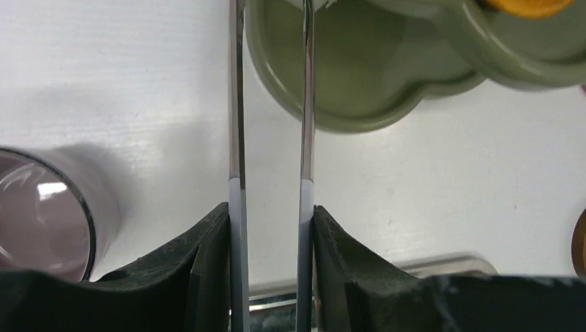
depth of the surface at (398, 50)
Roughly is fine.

29 cm.

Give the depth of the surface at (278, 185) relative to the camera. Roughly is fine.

27 cm.

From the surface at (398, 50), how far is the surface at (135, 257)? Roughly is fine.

26 cm.

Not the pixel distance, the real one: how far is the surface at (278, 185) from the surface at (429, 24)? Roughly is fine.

19 cm.

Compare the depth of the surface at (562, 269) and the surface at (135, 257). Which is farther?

The surface at (562, 269).

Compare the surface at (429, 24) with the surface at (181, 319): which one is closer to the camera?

The surface at (181, 319).

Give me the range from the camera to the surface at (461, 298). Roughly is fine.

3 cm.

